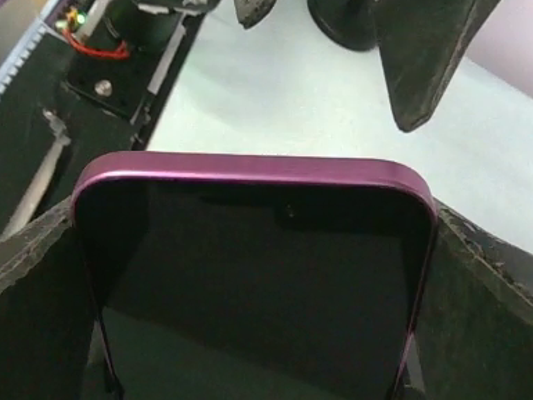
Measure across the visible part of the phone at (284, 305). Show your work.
True size: about 6.7 cm
Opposite edges: (98, 305), (417, 305)
Size in the image = 417 - 98 = 319 px
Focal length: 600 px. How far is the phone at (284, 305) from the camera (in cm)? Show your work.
Depth = focal length * true size / size in the image = 600 * 6.7 / 319 = 12.6 cm
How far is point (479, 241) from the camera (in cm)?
10.5
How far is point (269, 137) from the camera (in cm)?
61.5
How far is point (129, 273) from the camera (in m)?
0.122
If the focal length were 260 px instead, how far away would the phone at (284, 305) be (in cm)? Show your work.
Depth = focal length * true size / size in the image = 260 * 6.7 / 319 = 5.5 cm
